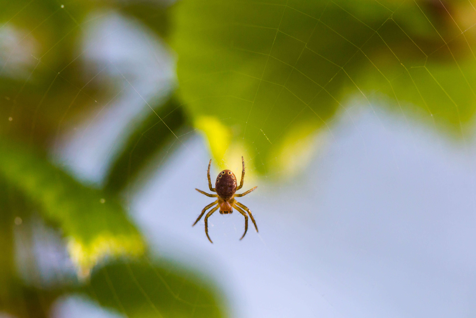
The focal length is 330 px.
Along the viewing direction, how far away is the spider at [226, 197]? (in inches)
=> 2.2 inches
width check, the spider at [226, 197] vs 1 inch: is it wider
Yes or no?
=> no
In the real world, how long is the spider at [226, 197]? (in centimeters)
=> 1.5 centimeters
